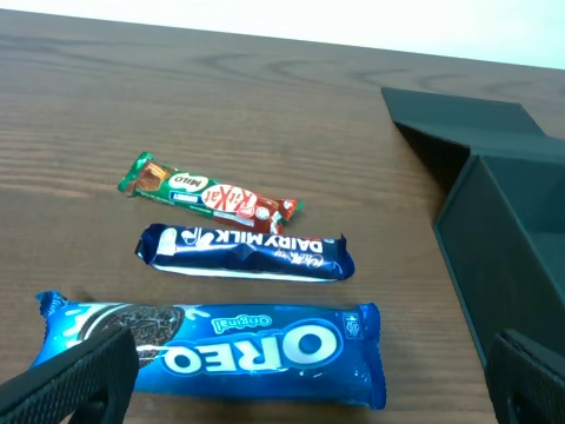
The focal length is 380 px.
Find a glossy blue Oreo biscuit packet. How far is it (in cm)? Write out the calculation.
Location: (220, 351)
Endpoints: (209, 396), (212, 305)
Span in pixels = sqrt((212 - 209)^2 + (396 - 305)^2) = 91 px
Actual span ≈ 4.4 cm
Distance from the camera = focal length * actual span / span in pixels = 380 * 4.4 / 91 = 18.4 cm
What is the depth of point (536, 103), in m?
0.535
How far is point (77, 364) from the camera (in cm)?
7.3
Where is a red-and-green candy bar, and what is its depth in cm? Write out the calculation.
Location: (239, 207)
Endpoints: (128, 170), (284, 221)
Span in pixels = sqrt((284 - 128)^2 + (221 - 170)^2) = 164 px
Actual span ≈ 13.0 cm
Distance from the camera = focal length * actual span / span in pixels = 380 * 13.0 / 164 = 30.1 cm
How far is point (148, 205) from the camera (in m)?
0.299
